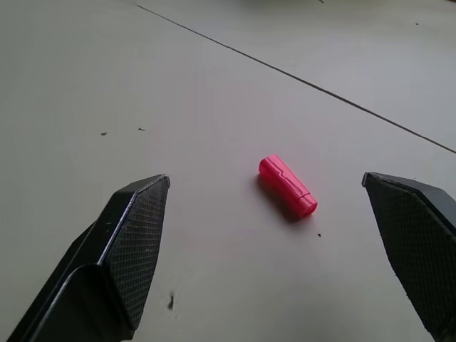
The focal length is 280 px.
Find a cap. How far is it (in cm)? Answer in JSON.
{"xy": [287, 187], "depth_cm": 13.2}
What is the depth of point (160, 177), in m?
0.094
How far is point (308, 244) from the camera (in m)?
0.123
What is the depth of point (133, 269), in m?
0.069
